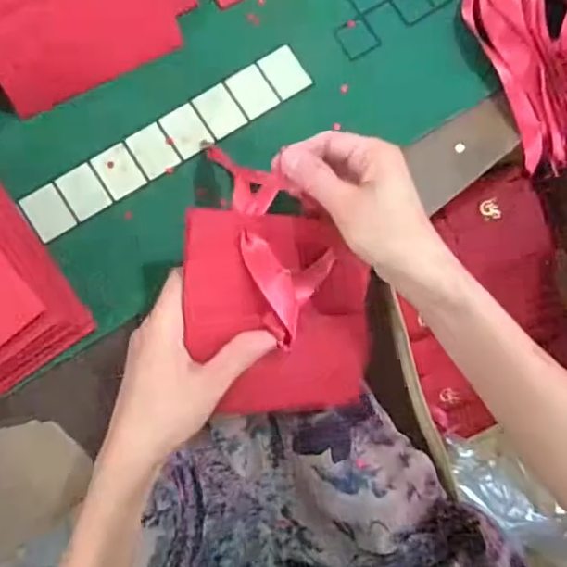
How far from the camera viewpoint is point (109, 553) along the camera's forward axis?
341mm

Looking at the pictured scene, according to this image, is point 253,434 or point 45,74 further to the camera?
point 253,434

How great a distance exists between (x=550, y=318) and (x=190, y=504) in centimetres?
66.3

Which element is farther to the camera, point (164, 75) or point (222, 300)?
point (164, 75)

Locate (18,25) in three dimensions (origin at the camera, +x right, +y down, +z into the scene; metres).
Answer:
(-0.190, -0.186, 0.417)

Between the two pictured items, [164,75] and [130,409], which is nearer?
[130,409]

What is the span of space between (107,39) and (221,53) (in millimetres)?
89

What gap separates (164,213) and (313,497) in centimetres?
28.1

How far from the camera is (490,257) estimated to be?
919 millimetres

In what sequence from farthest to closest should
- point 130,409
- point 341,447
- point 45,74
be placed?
point 341,447, point 45,74, point 130,409

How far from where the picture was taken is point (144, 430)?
350 millimetres

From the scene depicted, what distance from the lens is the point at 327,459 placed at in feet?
1.64

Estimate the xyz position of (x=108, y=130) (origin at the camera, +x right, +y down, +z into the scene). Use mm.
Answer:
(-137, -120, 455)

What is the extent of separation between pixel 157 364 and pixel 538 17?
0.38 m

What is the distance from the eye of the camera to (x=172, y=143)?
1.498ft

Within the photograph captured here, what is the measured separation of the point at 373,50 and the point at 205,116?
149 mm

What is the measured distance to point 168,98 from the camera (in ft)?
1.52

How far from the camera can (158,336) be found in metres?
0.37

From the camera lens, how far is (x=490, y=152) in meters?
0.47

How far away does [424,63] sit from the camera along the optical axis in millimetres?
474

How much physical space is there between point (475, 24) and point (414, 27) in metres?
0.05

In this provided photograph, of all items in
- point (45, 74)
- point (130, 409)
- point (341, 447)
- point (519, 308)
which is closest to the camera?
point (130, 409)

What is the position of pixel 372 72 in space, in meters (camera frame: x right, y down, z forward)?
(0.073, -0.172, 0.472)
